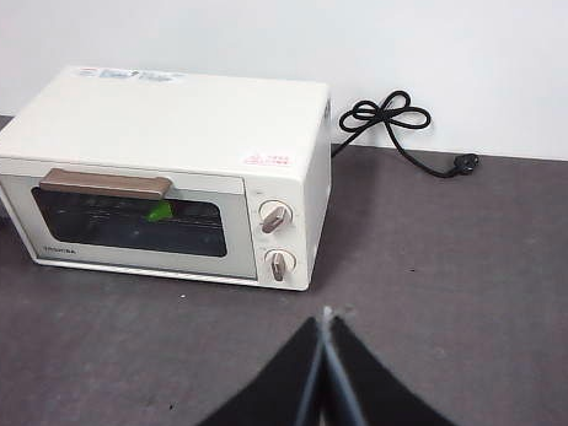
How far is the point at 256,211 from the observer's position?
609 mm

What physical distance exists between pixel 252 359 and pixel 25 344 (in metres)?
0.268

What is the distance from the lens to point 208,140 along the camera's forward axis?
624 mm

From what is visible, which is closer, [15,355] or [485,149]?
[15,355]

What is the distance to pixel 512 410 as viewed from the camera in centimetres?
58.0

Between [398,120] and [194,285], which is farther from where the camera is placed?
[398,120]

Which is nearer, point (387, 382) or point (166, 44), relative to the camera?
point (387, 382)

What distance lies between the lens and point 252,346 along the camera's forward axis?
0.659m

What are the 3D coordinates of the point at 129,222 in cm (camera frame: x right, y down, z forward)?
(-18.1, 1.2, 67.0)

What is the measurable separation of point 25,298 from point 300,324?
35.1 centimetres

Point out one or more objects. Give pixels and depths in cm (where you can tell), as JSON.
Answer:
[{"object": "oven", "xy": [170, 114], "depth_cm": 66.9}, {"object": "black power cord", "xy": [396, 119]}]

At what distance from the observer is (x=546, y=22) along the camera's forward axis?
0.770 m

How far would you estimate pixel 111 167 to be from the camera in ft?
1.982

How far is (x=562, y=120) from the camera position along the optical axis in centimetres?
86.2

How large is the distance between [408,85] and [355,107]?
9.1cm

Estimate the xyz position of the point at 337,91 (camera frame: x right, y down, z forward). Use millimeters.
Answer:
(88, -200, 909)

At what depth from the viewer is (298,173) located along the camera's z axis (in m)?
0.573

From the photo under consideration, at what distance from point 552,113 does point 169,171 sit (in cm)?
61.8
